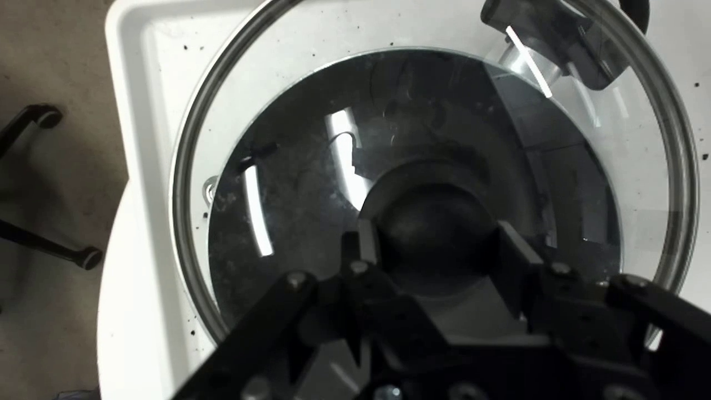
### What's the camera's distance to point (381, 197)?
169 mm

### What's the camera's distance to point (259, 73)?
335 mm

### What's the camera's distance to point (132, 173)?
347 mm

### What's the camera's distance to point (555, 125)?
195 mm

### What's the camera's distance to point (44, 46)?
1109 mm

